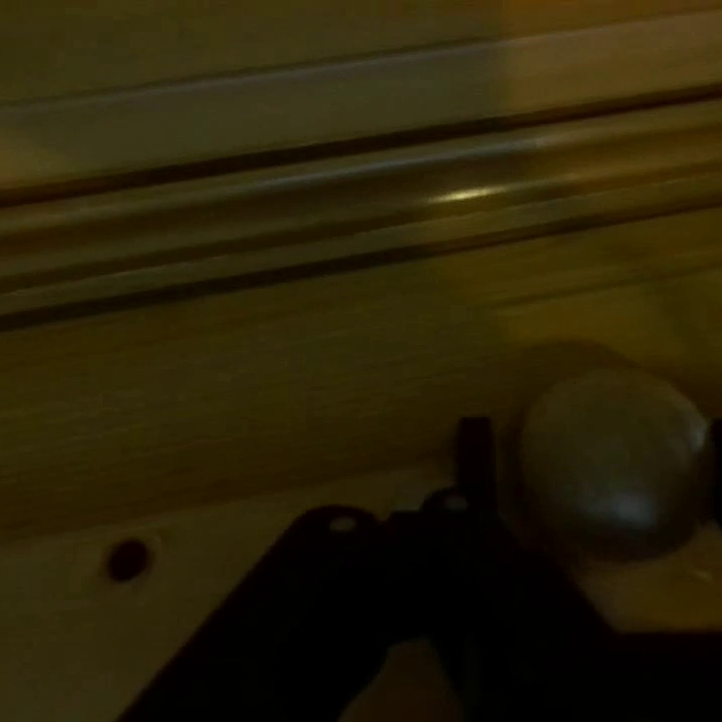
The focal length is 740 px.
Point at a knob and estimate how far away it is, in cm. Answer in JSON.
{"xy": [617, 466], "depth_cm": 15.4}
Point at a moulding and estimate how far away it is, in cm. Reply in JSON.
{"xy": [305, 210], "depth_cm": 20.3}
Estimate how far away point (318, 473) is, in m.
0.180
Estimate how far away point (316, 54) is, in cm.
22.2
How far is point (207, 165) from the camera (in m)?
0.206
